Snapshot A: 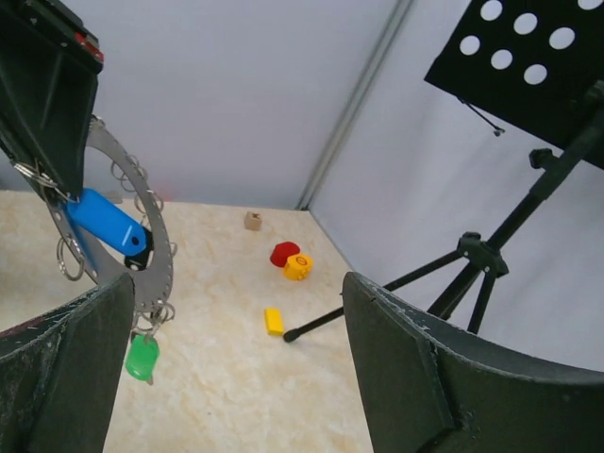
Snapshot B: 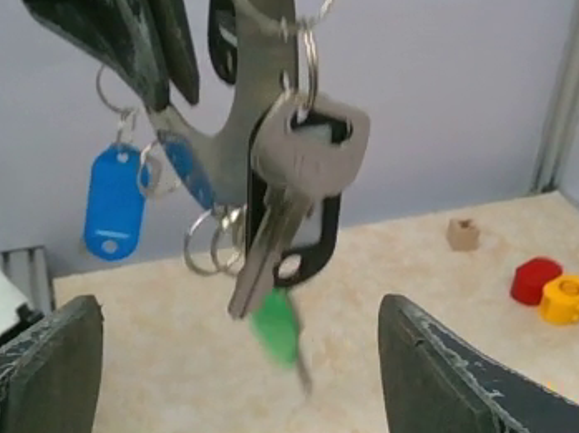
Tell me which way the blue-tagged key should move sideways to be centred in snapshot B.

right

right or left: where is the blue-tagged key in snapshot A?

left

